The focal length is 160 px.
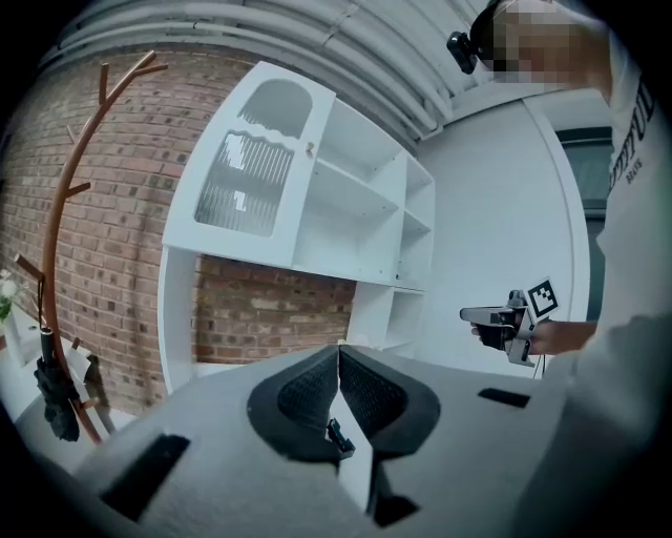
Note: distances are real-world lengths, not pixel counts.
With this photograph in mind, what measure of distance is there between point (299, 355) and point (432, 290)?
3.870 feet

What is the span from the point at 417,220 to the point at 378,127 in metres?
0.444

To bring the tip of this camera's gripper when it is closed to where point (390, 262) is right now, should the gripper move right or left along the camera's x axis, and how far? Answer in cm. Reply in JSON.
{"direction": "right", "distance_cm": 20.7}

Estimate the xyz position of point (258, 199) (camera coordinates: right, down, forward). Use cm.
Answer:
(-17.7, -16.2, 32.9)

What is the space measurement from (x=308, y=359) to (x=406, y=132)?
1854mm

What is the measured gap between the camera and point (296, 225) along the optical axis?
371mm

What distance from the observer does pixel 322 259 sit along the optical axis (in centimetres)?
69.4

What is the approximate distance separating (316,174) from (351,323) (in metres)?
0.666

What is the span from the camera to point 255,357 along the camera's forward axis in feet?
2.060

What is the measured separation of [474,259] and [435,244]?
30.1 centimetres

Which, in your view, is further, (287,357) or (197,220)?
(197,220)

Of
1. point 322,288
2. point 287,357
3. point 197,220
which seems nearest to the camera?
point 287,357

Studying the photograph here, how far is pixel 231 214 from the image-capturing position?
302mm

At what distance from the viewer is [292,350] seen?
0.719 meters

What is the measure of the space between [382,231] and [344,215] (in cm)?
19.9

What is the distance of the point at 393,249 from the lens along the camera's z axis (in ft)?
1.984

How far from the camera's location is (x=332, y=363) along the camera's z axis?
9.7 cm

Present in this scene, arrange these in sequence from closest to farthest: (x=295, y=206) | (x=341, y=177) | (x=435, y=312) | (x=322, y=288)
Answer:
(x=295, y=206), (x=341, y=177), (x=322, y=288), (x=435, y=312)

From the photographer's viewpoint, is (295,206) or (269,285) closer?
(295,206)

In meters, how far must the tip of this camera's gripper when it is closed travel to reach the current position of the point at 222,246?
0.321

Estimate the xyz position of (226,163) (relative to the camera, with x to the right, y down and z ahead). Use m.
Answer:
(-0.250, -0.243, 0.282)

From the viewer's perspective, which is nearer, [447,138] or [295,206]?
[295,206]

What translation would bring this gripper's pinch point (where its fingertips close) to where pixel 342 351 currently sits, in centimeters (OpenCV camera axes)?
(-0.3, 0.2, -1.1)

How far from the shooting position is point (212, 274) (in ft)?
1.740

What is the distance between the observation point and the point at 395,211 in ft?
2.018

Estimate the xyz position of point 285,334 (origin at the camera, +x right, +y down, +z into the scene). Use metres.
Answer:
(-0.237, 0.308, 0.698)

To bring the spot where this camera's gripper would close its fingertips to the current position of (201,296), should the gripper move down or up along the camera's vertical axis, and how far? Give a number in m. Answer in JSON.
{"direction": "down", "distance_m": 0.055}
